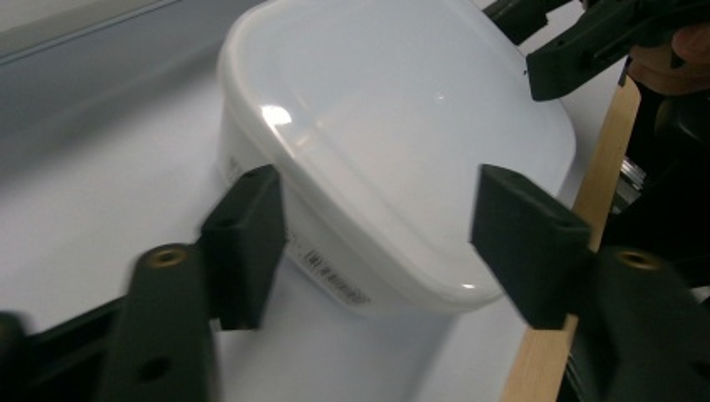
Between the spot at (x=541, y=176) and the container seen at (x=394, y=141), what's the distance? 58 mm.
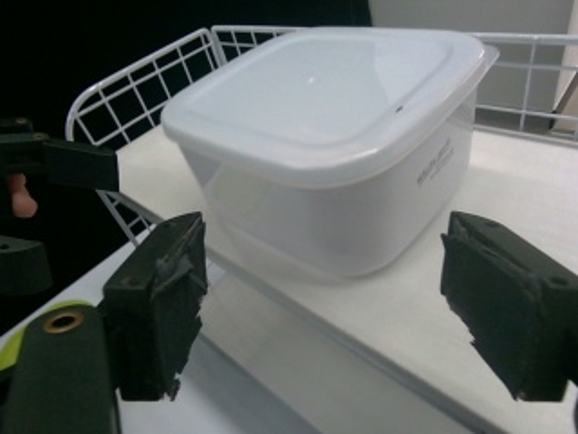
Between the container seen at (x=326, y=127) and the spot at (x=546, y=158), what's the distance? 128 mm.
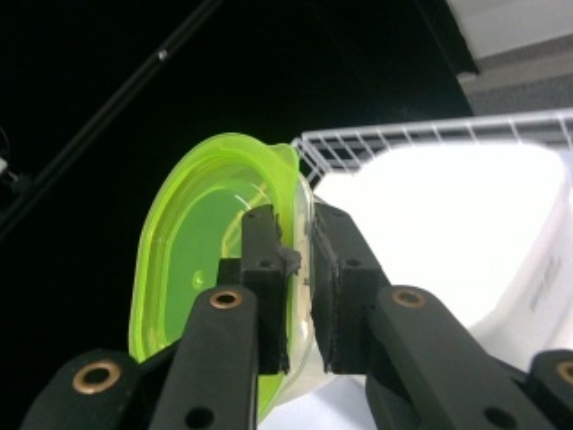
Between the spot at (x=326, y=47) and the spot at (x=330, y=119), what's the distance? 259 mm.
